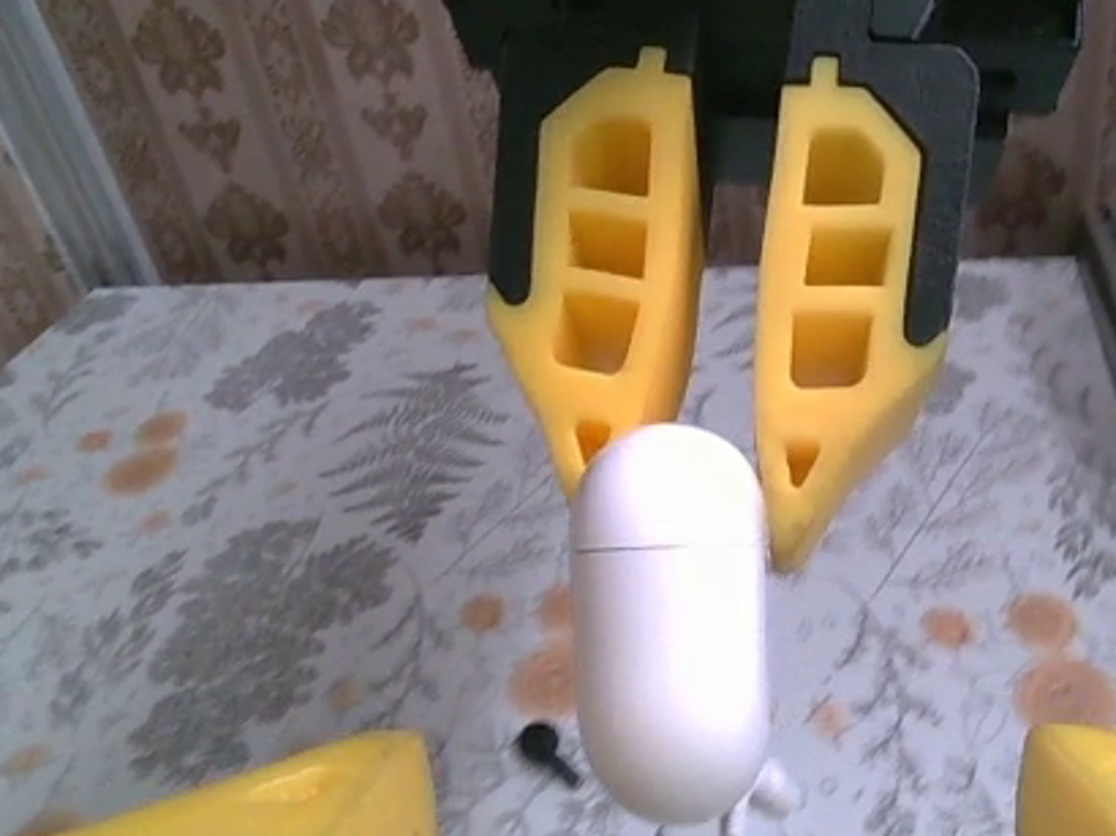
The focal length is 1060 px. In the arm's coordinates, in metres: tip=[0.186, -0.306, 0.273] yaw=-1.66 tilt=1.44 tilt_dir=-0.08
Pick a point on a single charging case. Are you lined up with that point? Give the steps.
Single charging case: at (673, 646)
Spot straight below the gripper: below the image
Offset right in the image ≈ -0.006 m
Offset up in the image ≈ 0.018 m
Image right, in the arm's axes = (cos(yaw), sin(yaw)) = (cos(-1.66), sin(-1.66)) = (-0.089, -0.996)
Image up, in the arm's axes = (-sin(yaw), cos(yaw)) = (0.996, -0.089)
Move = offset right × image right + offset up × image up = -0.006 × (-0.089, -0.996) + 0.018 × (0.996, -0.089) = (0.018, 0.004) m
Target = tip + move = (0.186, -0.306) + (0.018, 0.004) = (0.204, -0.302) m
Distance to move = √(0.018² + 0.004²) = 0.018 m
Lined up (within 0.02 m)? 0.018 < 0.02, so yes
